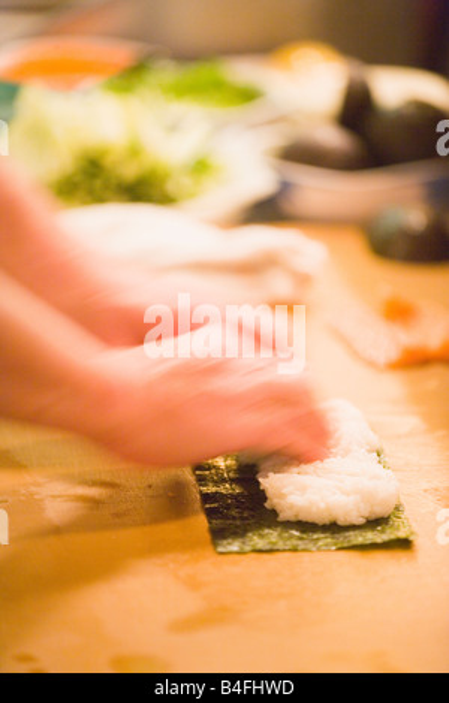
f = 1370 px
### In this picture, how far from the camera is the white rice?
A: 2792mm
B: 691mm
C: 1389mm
B

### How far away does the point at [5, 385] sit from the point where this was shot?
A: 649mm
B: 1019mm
A

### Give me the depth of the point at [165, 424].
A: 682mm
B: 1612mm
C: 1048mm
A

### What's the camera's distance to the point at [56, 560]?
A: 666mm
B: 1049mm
A

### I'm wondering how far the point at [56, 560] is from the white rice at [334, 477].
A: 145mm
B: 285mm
A

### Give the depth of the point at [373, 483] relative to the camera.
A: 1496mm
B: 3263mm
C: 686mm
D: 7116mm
C

